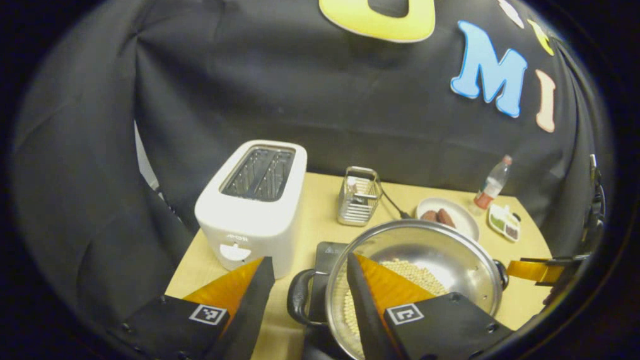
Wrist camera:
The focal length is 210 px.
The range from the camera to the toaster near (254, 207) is 23 cm.
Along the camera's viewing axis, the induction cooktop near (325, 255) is 32 cm out.
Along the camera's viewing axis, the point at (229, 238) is 21 cm out.
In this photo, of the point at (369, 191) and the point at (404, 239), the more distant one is the point at (369, 191).
